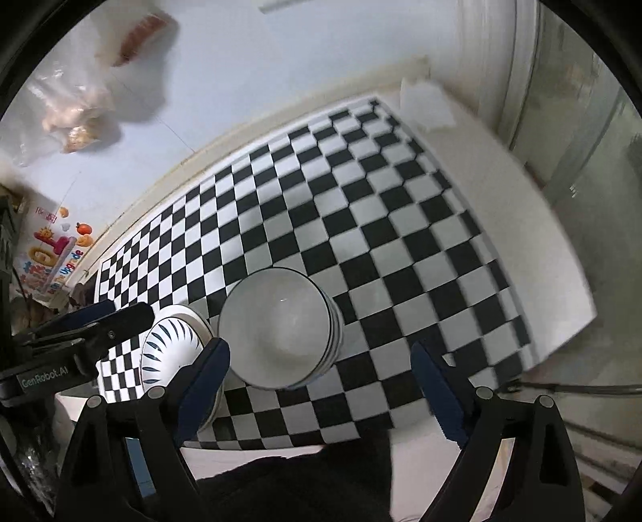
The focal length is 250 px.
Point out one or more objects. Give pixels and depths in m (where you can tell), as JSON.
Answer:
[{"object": "checkered mat", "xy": [361, 225], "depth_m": 0.333}, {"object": "white counter", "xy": [534, 249]}, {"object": "white cloth", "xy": [425, 105], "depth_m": 0.337}, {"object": "bowls", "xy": [277, 329]}, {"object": "plates", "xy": [173, 349], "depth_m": 0.331}]

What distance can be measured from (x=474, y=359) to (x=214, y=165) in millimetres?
586

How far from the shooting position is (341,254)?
0.329 meters

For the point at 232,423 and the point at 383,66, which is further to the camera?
the point at 383,66

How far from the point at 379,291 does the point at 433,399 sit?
0.727 feet

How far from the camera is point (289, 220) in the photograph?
0.370 m

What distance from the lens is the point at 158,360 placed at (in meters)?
0.330

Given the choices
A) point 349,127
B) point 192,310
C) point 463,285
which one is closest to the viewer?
point 463,285

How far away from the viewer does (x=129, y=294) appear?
45.4cm

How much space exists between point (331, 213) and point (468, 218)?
196 mm

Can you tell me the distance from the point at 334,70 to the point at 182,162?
0.384 metres

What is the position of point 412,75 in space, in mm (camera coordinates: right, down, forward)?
(197, -420, 377)

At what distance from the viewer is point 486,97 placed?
0.985ft

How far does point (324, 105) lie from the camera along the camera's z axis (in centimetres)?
42.8

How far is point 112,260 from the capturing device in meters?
0.526

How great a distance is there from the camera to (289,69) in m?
0.343

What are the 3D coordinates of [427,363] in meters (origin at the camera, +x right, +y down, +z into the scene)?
(0.045, 0.039, 0.093)

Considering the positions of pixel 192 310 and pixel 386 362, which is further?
pixel 192 310
